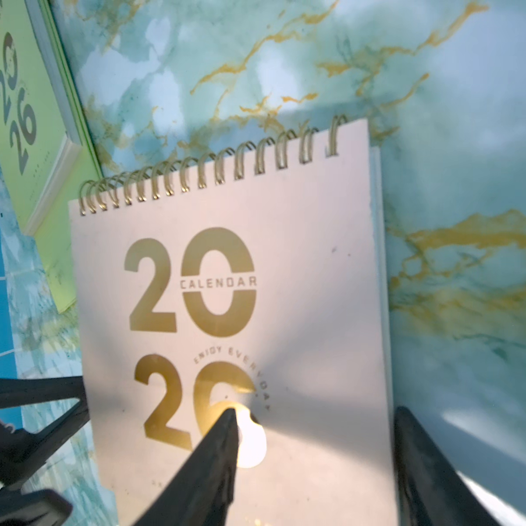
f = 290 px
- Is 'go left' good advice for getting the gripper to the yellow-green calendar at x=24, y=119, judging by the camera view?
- Yes.
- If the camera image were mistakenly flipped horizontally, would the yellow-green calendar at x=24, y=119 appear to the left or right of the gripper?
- Right.
